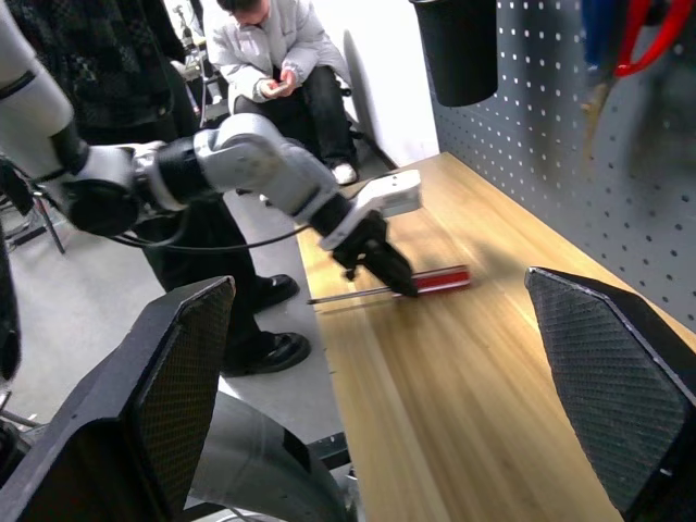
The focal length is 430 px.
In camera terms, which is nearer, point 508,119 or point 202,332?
point 202,332

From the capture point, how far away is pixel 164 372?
65 millimetres

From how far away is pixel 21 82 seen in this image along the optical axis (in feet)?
0.990

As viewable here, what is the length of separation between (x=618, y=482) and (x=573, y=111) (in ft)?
1.345

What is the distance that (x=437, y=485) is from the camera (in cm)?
29.8

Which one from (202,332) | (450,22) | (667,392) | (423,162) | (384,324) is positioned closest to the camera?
(667,392)

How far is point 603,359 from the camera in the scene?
74mm

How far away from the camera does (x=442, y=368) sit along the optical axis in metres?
0.382

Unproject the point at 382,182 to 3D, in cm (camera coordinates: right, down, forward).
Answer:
(4.3, -8.2, 45.8)

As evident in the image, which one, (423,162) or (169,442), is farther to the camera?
(423,162)

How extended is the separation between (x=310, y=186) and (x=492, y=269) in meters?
0.216

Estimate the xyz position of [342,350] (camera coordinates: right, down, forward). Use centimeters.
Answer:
(0.0, 9.3, 43.4)

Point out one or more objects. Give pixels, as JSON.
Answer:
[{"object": "seated person", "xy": [272, 56]}]

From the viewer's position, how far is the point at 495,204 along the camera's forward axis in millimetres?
579

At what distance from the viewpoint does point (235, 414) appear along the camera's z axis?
1.511 ft

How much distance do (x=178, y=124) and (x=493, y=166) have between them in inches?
25.50

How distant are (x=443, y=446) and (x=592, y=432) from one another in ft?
0.879

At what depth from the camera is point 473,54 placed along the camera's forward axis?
0.392m
